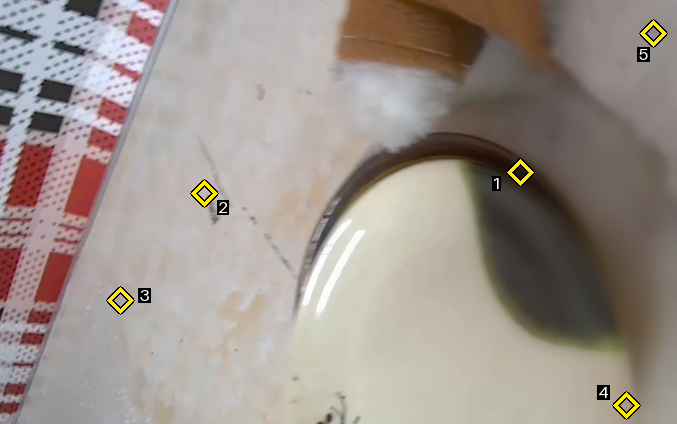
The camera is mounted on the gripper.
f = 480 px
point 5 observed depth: 3.4 inches
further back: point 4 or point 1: point 1
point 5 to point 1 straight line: 2.8 inches
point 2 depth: 13.6 inches
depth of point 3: 16.5 inches
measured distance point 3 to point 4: 15.1 inches
